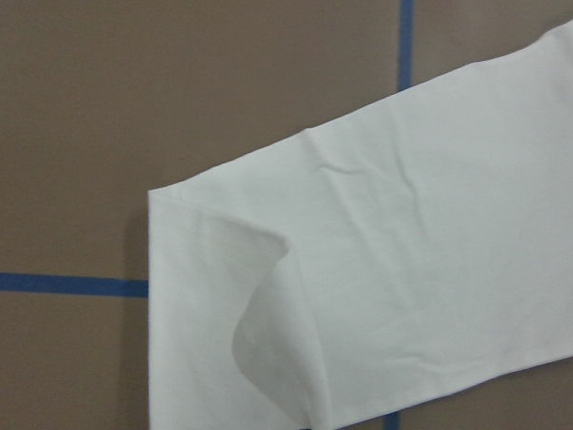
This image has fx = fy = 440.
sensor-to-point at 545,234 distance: 300mm
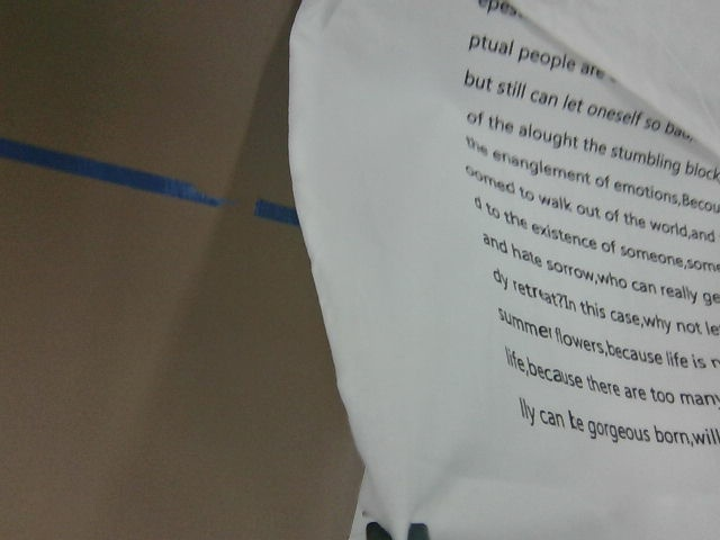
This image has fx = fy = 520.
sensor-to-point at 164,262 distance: 297mm
